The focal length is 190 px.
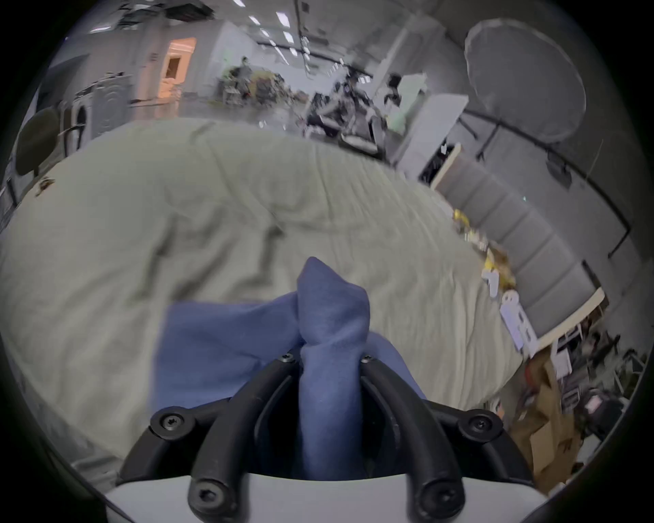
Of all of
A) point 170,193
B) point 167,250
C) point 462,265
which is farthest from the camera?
point 462,265

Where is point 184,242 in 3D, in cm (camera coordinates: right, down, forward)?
(-19.0, -2.6, 21.1)

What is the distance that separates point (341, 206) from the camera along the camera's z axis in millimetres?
423

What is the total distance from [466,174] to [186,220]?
1.296 meters

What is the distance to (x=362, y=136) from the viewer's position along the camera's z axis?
251.6 cm

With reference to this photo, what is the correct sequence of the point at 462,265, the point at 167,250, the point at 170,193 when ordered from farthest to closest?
1. the point at 462,265
2. the point at 170,193
3. the point at 167,250

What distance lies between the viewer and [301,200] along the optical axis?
378 mm

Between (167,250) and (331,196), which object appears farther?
(331,196)

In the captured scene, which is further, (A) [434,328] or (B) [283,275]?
(A) [434,328]

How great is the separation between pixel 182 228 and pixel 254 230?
0.357ft

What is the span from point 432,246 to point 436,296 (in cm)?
18.9

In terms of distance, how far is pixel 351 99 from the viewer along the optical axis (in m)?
2.664

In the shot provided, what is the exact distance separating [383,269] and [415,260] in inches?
4.32

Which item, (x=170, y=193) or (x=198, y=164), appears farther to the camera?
(x=198, y=164)

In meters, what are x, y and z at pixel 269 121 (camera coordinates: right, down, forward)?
(-1.176, -2.873, 3.156)

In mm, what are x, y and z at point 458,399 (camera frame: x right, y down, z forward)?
(197, 207, 199)

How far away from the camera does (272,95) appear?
13.892 ft

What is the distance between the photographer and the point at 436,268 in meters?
0.408

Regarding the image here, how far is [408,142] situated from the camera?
2.909 meters

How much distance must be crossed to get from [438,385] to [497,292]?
1.542 feet

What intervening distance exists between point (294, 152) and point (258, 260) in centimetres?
49.9

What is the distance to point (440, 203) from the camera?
0.855 m

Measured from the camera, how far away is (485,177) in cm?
75.1
